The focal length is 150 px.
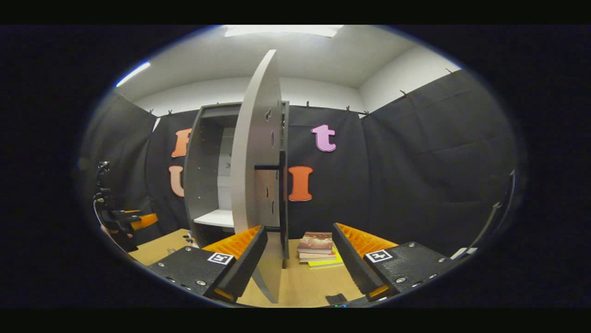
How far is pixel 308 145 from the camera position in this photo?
1.035m

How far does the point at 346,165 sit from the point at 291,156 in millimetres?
401

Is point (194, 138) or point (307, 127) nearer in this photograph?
point (194, 138)

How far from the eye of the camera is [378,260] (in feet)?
0.191

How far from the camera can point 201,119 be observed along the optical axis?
0.552 m

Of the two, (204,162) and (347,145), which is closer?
(204,162)

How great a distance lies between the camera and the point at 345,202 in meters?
0.960

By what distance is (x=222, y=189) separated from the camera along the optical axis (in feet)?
2.567

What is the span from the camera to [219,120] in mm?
634

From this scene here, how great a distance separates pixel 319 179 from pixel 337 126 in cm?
51.3

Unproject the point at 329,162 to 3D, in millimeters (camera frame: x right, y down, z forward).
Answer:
(235, -61, 1013)

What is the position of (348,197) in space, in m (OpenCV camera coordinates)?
(0.371, 0.215, 0.968)

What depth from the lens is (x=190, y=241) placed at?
1.953 feet

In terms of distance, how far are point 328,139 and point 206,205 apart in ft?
3.097

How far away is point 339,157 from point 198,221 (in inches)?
38.45

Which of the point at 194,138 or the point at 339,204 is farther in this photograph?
the point at 339,204

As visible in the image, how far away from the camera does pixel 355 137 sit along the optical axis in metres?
1.083
